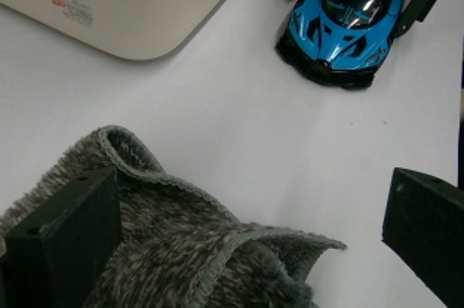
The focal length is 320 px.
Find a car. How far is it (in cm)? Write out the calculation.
Pixel: (335, 39)
Endpoints: (290, 14), (392, 41)
Span in pixels = √((392 − 290)² + (41 − 14)²) = 106 px
Physical span ≈ 6.6 cm
Depth = focal length × physical span ÷ span in pixels = 320 × 6.6 ÷ 106 = 19.9 cm
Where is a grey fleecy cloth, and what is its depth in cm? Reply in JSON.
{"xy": [205, 274], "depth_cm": 9.9}
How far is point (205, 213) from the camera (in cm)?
13.7
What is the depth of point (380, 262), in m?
0.157
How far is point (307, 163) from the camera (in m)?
0.180
